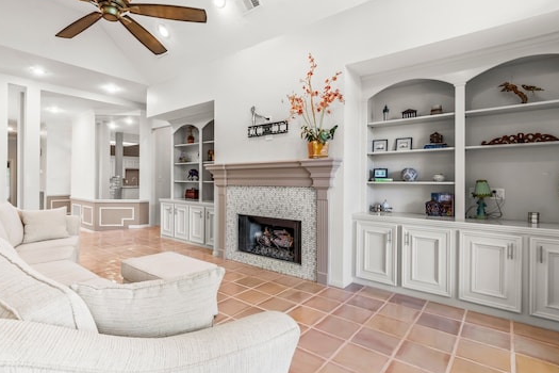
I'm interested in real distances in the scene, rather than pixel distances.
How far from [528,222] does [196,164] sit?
521 cm

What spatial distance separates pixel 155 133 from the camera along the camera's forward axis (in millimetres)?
7362

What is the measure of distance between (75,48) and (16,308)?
531cm

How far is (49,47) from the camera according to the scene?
14.1 ft

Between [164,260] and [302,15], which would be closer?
[164,260]

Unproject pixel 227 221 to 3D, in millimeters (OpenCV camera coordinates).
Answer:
(-804, 522, 4578)

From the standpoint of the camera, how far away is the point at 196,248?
5262 millimetres

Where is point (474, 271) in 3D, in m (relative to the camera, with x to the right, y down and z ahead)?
(1.80, 0.79, 2.98)

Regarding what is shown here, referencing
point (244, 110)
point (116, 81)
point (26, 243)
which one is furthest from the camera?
point (116, 81)

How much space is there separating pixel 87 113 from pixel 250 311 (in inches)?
273

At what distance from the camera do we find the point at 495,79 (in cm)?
336

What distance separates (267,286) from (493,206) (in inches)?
101

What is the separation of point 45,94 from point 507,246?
7612mm

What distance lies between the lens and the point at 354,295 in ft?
10.8

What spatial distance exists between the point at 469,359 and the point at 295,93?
3012mm

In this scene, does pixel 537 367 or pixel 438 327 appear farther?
pixel 438 327

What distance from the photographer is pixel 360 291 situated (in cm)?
342

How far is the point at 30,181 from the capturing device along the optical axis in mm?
5176

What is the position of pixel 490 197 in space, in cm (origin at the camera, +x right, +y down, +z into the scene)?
(221, 12, 338)

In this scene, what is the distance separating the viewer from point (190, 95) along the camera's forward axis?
4.98 metres

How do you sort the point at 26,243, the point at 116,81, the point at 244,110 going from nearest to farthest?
the point at 26,243 → the point at 244,110 → the point at 116,81

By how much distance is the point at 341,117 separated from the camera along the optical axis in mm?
3445

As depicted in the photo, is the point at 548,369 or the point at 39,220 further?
the point at 39,220
